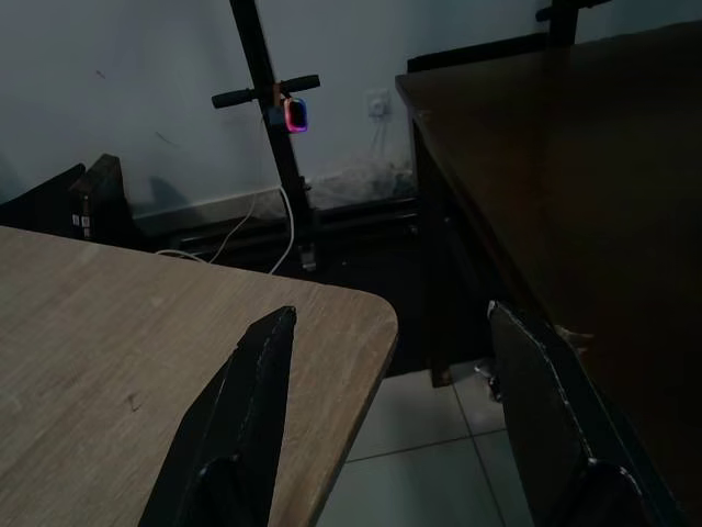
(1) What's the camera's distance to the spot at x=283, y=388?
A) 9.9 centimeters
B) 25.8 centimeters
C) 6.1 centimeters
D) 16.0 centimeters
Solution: A) 9.9 centimeters
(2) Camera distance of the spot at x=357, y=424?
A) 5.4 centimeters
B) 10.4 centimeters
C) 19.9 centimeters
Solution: C) 19.9 centimeters
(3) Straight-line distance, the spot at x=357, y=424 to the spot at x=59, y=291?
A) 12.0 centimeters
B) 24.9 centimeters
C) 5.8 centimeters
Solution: B) 24.9 centimeters
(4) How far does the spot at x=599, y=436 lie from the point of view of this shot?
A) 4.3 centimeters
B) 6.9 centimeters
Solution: B) 6.9 centimeters
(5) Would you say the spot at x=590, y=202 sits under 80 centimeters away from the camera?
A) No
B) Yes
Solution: B) Yes
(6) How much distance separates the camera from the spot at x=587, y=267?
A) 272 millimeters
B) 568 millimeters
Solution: A) 272 millimeters
